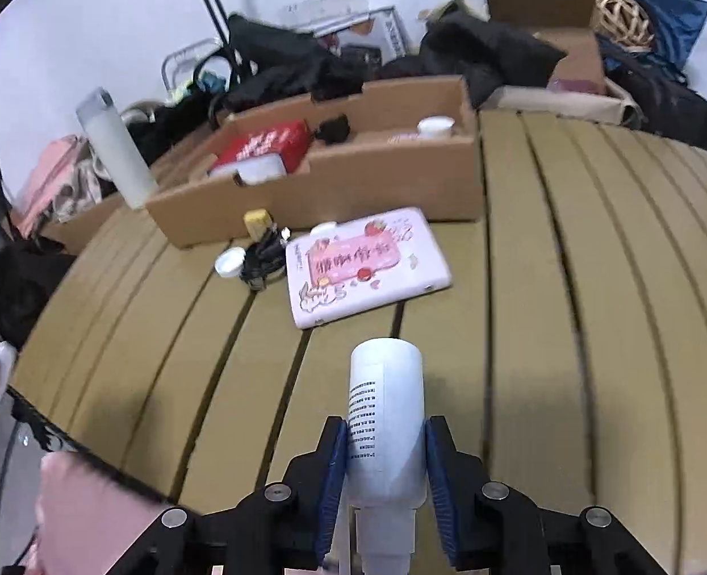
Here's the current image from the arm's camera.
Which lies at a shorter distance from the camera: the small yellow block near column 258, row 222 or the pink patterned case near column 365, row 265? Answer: The pink patterned case is the nearer one.
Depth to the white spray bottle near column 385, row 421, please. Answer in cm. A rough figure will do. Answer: Depth: 11 cm.
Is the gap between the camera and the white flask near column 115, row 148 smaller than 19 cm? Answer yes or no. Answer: No
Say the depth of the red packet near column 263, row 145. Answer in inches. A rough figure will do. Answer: Maybe 16 in.
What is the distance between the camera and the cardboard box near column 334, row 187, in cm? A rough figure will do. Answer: The depth is 27 cm.
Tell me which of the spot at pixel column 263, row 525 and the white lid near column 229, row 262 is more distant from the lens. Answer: The white lid near column 229, row 262 lies farther out.
